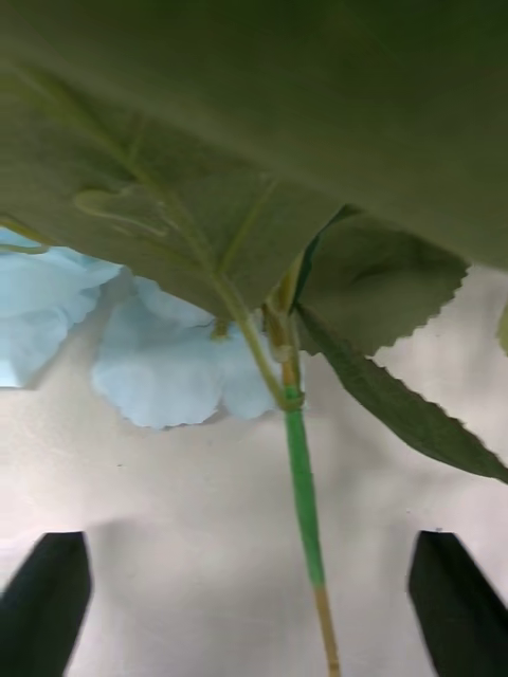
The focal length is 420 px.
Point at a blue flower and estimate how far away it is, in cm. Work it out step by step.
Pixel: (153, 358)
Opposite edges: (105, 332), (261, 414)
Size in pixels = √((261 − 105)² + (414 − 332)²) = 176 px
Physical size ≈ 5.2 cm
Distance from the camera = focal length × physical size / size in pixels = 420 × 5.2 / 176 = 12.4 cm
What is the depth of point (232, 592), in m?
0.12
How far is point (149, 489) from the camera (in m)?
0.12
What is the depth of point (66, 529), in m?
0.12
